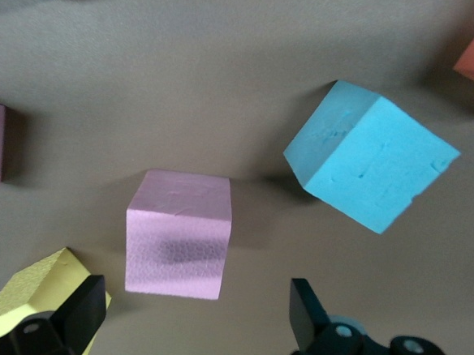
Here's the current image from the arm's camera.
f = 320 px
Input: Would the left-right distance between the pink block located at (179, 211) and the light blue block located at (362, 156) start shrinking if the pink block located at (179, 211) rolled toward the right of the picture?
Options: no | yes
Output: yes
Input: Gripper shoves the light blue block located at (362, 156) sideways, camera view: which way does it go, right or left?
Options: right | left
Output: right
